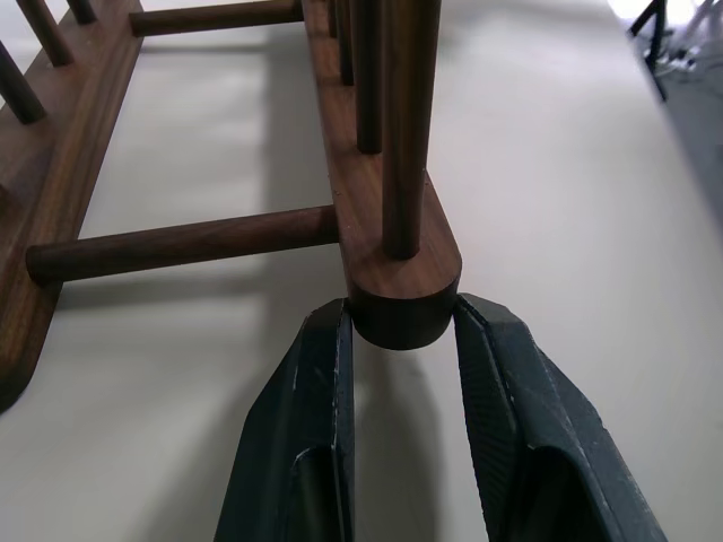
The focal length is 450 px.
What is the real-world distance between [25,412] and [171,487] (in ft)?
0.13

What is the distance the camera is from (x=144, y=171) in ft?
0.52

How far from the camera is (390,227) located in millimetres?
88

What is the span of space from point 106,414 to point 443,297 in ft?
0.27

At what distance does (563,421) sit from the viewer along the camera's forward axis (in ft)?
0.20

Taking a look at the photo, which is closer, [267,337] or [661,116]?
[267,337]

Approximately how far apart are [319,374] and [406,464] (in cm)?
4.0

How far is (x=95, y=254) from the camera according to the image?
11.0cm

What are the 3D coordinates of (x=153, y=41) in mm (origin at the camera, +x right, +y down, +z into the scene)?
(-103, -114, 218)

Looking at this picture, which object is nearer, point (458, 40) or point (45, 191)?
point (45, 191)

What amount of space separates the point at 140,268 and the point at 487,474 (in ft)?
0.30

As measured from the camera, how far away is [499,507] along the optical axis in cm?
6.7

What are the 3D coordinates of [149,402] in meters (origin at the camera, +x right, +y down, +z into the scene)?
(-0.050, 0.030, 0.105)

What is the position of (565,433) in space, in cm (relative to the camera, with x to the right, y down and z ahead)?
(2.7, 2.1, 6.0)

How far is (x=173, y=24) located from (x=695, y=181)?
231 millimetres

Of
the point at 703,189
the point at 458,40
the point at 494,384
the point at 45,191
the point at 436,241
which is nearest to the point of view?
the point at 494,384

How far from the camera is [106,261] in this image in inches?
4.32

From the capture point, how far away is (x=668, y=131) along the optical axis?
0.630ft

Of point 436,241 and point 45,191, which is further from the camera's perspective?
point 45,191

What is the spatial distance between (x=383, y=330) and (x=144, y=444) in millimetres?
59

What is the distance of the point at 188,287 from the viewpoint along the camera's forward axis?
126 mm

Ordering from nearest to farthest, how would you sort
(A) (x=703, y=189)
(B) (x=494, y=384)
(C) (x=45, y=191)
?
(B) (x=494, y=384) → (C) (x=45, y=191) → (A) (x=703, y=189)

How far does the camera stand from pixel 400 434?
0.334ft
